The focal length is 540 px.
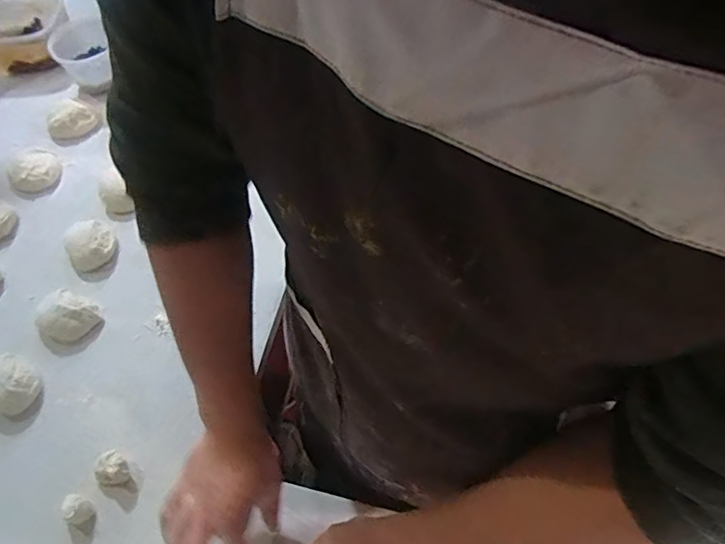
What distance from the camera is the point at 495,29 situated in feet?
0.534

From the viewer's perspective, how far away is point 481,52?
0.550 feet

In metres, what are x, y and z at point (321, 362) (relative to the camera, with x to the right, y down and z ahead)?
(-0.035, 0.075, 0.434)

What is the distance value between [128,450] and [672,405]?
540 millimetres

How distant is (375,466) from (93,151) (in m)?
0.701

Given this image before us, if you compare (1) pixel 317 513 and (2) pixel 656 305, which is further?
(1) pixel 317 513

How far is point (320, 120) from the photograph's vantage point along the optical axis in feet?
0.741

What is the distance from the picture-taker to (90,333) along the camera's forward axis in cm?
66.1

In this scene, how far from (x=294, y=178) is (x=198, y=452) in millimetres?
345

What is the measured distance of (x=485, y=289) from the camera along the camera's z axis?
22.0 cm

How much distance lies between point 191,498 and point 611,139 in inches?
17.89

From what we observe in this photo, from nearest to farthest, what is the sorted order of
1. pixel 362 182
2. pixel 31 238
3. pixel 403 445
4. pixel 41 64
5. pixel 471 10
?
pixel 471 10 → pixel 362 182 → pixel 403 445 → pixel 31 238 → pixel 41 64

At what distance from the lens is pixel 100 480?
0.551 m

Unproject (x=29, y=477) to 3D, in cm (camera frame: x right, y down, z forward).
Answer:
(-38.0, 23.3, 55.9)

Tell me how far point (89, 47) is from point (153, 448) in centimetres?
71.0

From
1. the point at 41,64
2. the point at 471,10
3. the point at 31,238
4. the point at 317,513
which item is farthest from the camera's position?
the point at 41,64

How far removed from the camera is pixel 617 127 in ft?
0.530

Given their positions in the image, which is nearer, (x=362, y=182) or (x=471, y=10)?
(x=471, y=10)

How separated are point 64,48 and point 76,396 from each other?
60.6 centimetres

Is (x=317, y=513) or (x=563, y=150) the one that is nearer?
(x=563, y=150)

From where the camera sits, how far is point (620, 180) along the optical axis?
0.554 ft

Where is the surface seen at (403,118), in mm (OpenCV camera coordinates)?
(13, -51, 192)

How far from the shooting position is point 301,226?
0.923 ft
